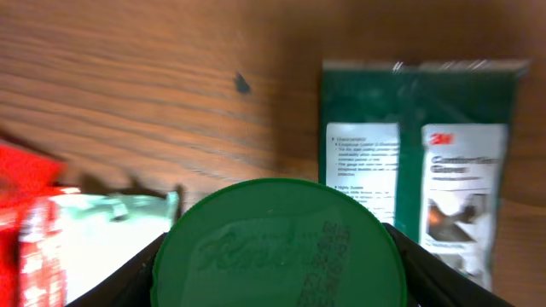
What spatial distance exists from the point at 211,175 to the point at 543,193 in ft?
0.853

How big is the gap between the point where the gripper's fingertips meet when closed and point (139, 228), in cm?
12.9

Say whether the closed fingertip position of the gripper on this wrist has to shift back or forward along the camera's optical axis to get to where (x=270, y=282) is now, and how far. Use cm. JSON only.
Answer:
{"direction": "back", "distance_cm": 2.3}

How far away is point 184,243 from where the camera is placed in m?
0.078

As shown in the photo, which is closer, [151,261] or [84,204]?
[151,261]

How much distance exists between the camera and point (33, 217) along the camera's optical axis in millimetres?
196

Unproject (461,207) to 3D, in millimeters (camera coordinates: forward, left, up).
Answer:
(201, -140, -41)

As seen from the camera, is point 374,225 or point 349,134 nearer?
point 374,225

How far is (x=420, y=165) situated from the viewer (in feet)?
0.652

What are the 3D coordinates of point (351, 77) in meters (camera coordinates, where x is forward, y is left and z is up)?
(0.201, -0.059, 0.055)

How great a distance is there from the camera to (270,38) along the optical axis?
202 millimetres

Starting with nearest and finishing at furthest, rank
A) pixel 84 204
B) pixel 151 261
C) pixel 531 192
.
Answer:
pixel 151 261
pixel 84 204
pixel 531 192

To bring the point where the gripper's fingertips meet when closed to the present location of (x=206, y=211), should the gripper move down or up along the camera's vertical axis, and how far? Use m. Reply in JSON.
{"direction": "up", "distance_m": 0.017}

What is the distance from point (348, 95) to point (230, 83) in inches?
3.42

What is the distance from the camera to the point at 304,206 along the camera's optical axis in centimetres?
8.2

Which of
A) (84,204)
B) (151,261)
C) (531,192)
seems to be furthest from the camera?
(531,192)

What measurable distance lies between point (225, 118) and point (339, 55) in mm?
96

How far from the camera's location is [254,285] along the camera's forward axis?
0.072 m

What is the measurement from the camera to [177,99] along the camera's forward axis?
20.4 centimetres

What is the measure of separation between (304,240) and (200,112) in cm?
15.1

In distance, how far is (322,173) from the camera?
20.6 centimetres

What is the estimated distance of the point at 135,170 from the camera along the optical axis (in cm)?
20.8

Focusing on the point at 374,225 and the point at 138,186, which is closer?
the point at 374,225

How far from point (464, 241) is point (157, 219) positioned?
22.2 cm

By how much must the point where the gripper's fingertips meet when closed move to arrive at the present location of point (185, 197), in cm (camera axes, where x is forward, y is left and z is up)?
(11.5, 6.4, 0.0)

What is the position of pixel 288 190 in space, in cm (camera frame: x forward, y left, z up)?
(8.5, -0.6, -1.2)
